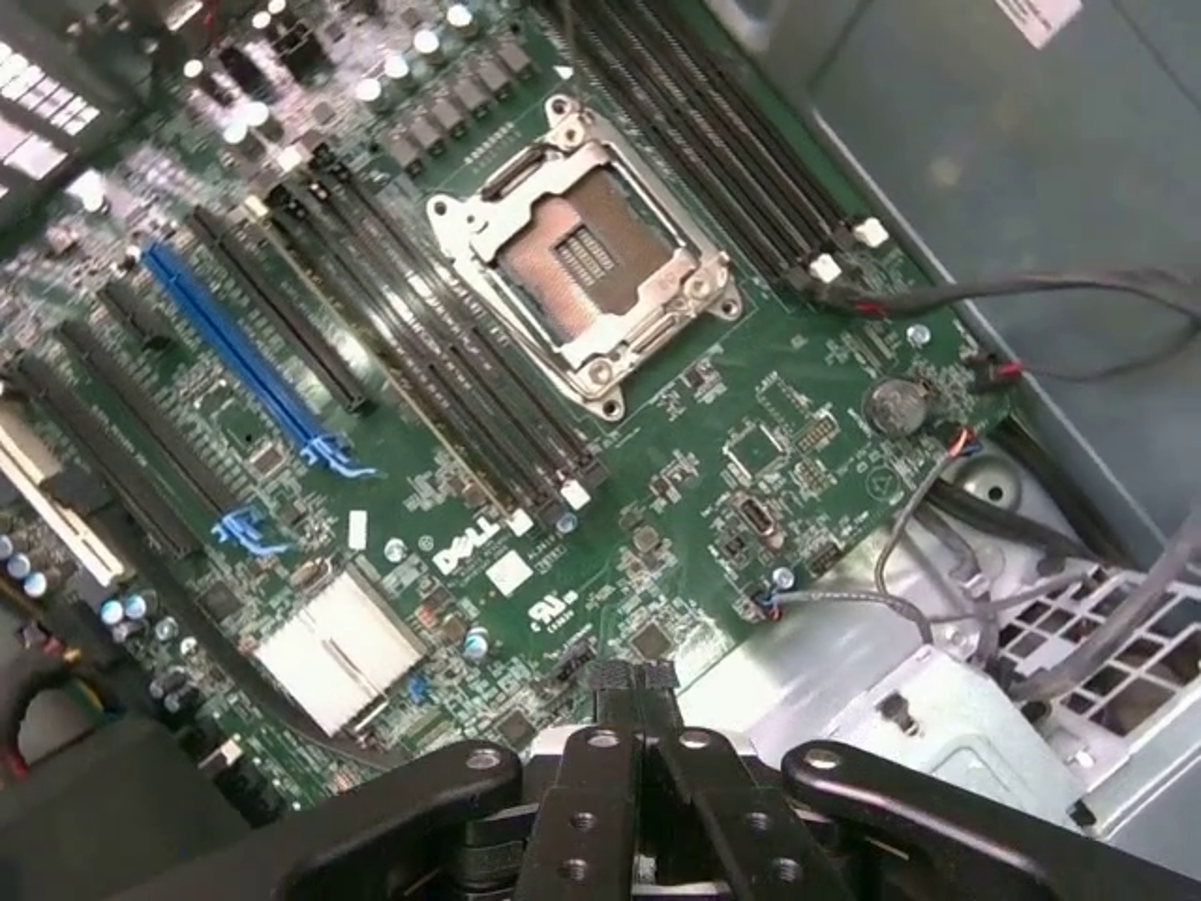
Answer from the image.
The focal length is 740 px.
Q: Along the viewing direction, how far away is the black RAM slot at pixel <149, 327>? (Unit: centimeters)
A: 25.8
